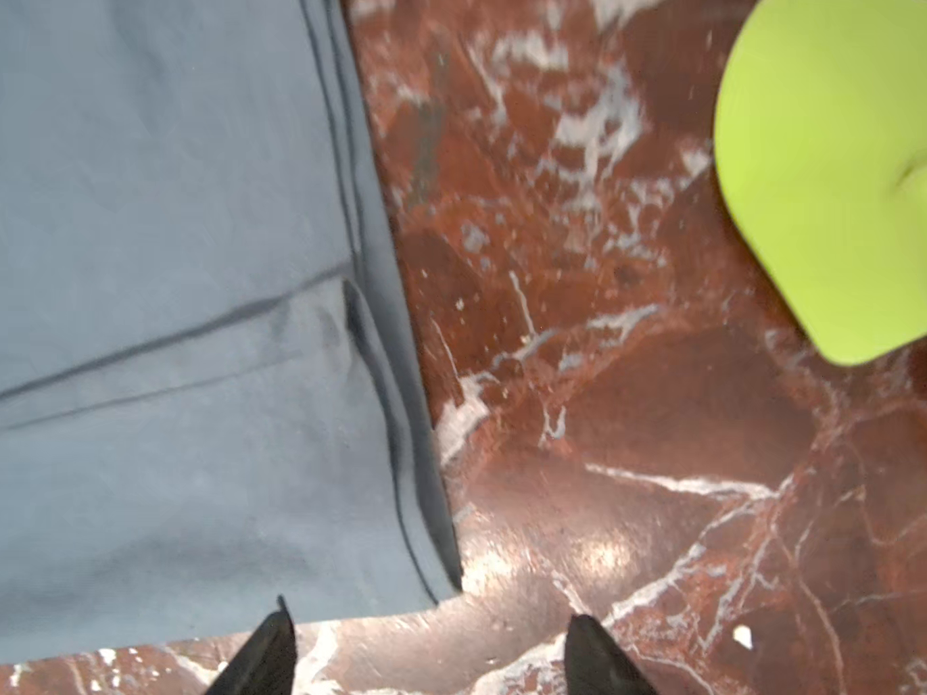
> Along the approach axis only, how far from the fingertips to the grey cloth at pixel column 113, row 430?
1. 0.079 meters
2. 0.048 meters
1.
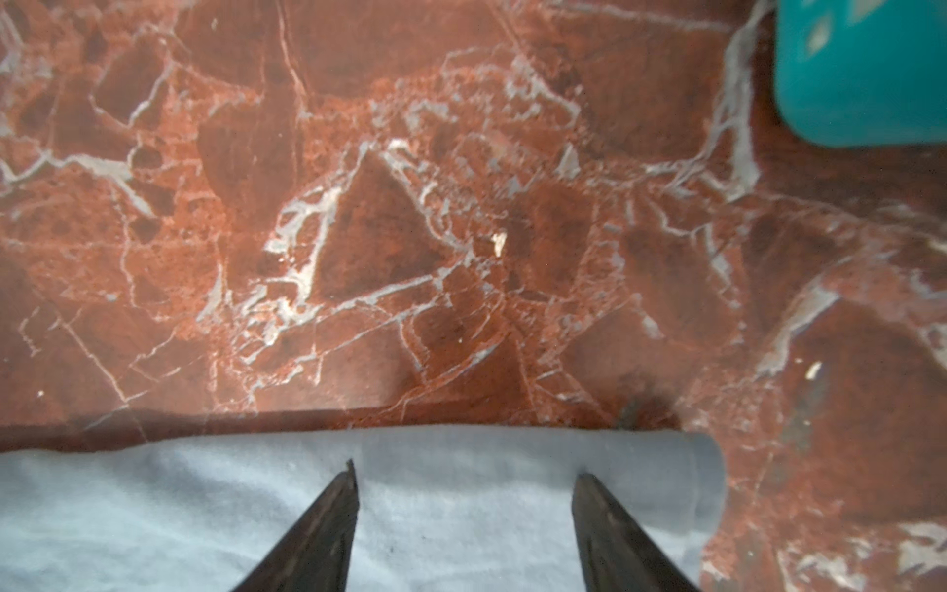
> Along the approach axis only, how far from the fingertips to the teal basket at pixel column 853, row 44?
0.015 meters
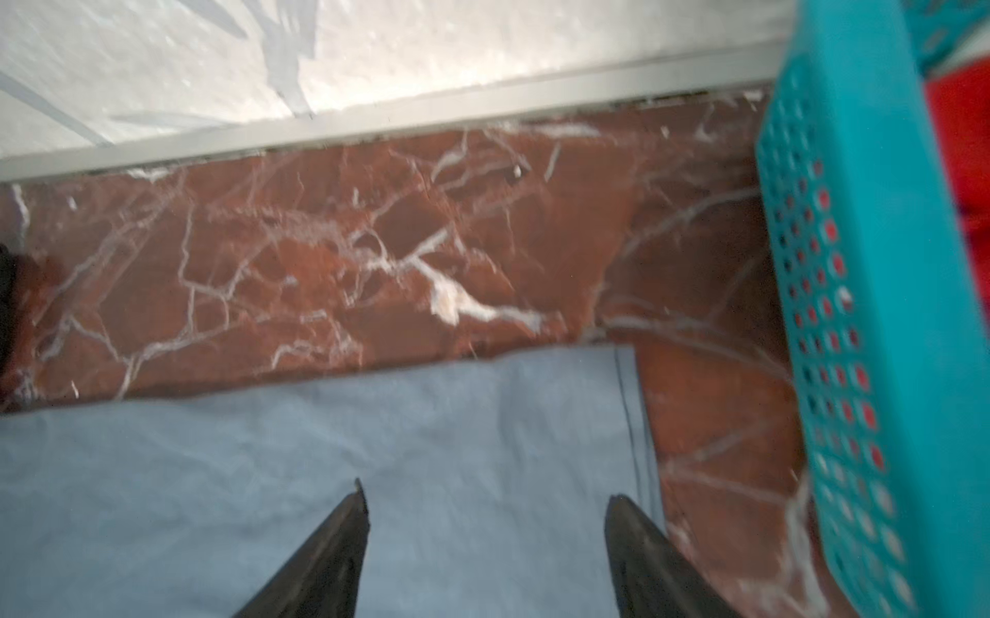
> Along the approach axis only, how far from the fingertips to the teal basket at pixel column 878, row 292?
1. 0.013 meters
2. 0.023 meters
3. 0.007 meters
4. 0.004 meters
2.
